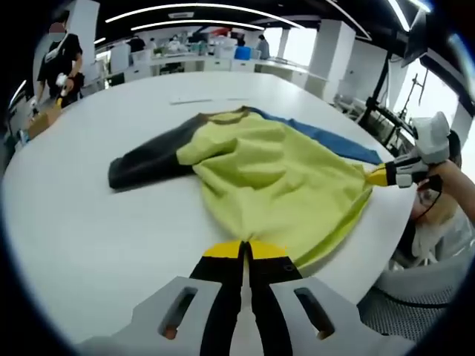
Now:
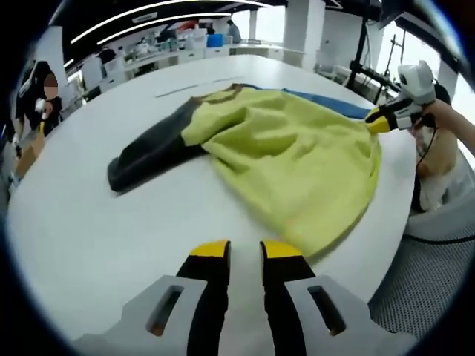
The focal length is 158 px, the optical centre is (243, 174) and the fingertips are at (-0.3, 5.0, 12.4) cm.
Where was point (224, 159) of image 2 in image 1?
[209, 184]
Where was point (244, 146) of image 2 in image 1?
[230, 175]
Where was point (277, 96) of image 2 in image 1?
[279, 128]
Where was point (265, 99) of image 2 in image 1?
[265, 129]
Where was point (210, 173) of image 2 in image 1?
[195, 193]
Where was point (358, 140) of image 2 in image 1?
[349, 187]
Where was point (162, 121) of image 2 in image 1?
[167, 132]
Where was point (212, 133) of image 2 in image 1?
[204, 157]
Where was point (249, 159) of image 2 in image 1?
[232, 187]
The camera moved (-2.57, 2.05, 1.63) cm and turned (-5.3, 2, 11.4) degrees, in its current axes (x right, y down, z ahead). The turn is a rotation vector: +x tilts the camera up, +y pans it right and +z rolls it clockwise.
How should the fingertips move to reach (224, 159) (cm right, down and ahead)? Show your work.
Same point in image 1: (209, 184)
Lens distortion: small
With the camera's turn undone = (209, 184) rotated by (5.3, -2, -11.4) degrees = (205, 177)
Parallax in x = 205 - 224 = -19 px
Pixels from centre = 205 - 243 = -38 px
Depth = (focal length * move right - pixels from centre * move ahead) / parallax = (158 * (-2.57) - (-38) * 1.63) / (-19) = (-406.06 - (-61.94)) / (-19) = -344.12 / (-19) = 18.1 cm
Right of the camera = (x - centre x) * depth / focal length = (224 - 243) * 18.1 / 158 = -2.2 cm
Down from the camera = (y - centre y) * depth / focal length = (159 - 174) * 18.1 / 158 = -1.7 cm
Offset = (right, down, depth) - fingertips = (-2.2, -1.7, 18.1) - (-0.3, 5.0, 12.4) = (-1.9, -6.7, 5.7) cm
If I closed now, would that point be between the fingertips? no
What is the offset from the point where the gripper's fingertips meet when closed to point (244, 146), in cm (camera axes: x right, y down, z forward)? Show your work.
Same point in image 1: (230, 175)
Lens distortion: small
With the camera's turn undone = (230, 175) rotated by (5.3, -2, -11.4) degrees = (223, 164)
Parallax in x = 223 - 244 = -21 px
Pixels from centre = 223 - 243 = -20 px
Depth = (focal length * move right - pixels from centre * move ahead) / parallax = (158 * (-2.57) - (-20) * 1.63) / (-21) = (-406.06 - (-32.6)) / (-21) = -373.46 / (-21) = 17.8 cm
Right of the camera = (x - centre x) * depth / focal length = (244 - 243) * 17.8 / 158 = 0.1 cm
Down from the camera = (y - centre y) * depth / focal length = (146 - 174) * 17.8 / 158 = -3.2 cm
Offset = (right, down, depth) - fingertips = (0.1, -3.2, 17.8) - (-0.3, 5.0, 12.4) = (0.4, -8.2, 5.4) cm
If I closed now, would that point be between the fingertips? no
